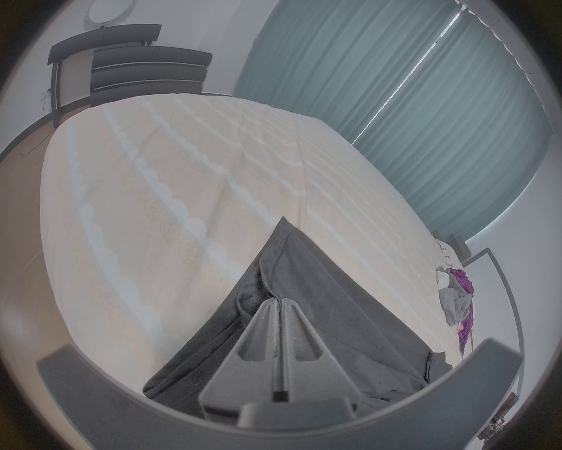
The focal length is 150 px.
Work out how much farther the surface at (221, 238) lies from the camera than the surface at (146, 254) does. Answer: 4.3 centimeters.
Work out how much farther the surface at (344, 149) lies from the camera than the surface at (301, 214) does. Answer: 49.9 centimeters.
Work out how much farther the surface at (385, 187) lies from the camera than the surface at (187, 98) does. Answer: 44.5 centimeters.
What is the distance between the camera and the surface at (359, 267)? Answer: 21.7 centimeters.
The surface at (187, 98) and the surface at (221, 238): distance? Answer: 38.9 centimeters.
Now find how far the surface at (301, 214) is from the surface at (359, 267). Answer: 12.5 centimeters.
